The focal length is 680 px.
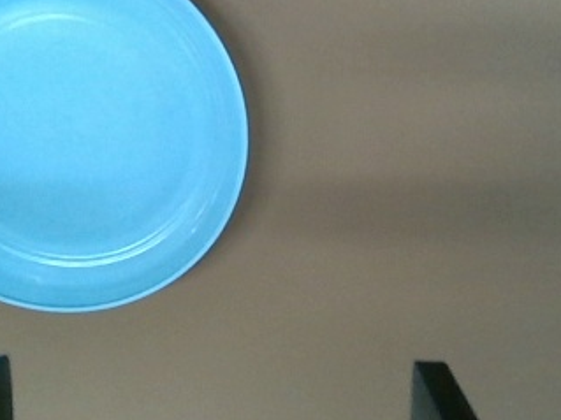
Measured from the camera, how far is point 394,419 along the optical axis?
17.22 inches

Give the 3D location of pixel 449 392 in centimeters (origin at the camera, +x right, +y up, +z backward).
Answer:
(3.2, -3.5, -13.7)

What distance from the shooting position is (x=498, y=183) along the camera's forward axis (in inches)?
14.96

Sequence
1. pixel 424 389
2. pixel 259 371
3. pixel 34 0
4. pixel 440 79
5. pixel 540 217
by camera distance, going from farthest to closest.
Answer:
1. pixel 259 371
2. pixel 540 217
3. pixel 440 79
4. pixel 34 0
5. pixel 424 389

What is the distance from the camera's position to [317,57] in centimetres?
35.0

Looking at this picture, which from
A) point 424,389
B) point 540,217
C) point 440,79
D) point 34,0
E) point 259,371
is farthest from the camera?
point 259,371

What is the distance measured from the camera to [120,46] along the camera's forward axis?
0.340 m

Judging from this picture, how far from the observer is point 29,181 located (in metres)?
0.367

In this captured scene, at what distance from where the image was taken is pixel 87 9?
0.332 meters

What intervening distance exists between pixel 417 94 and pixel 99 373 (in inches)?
9.83

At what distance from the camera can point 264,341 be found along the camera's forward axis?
1.360 feet

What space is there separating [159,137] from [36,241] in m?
0.093

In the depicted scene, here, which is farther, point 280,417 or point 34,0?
point 280,417

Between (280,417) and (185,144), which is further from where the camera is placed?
(280,417)

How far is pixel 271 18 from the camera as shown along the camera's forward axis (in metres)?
0.342

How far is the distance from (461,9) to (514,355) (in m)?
0.210

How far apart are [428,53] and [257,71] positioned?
9.0cm

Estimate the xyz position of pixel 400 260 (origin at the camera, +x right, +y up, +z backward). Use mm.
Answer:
(68, -28, -396)

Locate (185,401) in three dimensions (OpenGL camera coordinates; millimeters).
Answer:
(-58, -116, -429)

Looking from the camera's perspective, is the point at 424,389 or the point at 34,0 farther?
the point at 34,0

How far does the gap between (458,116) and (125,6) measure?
0.603ft

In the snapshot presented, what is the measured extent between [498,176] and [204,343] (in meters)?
0.195

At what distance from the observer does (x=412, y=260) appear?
0.397m
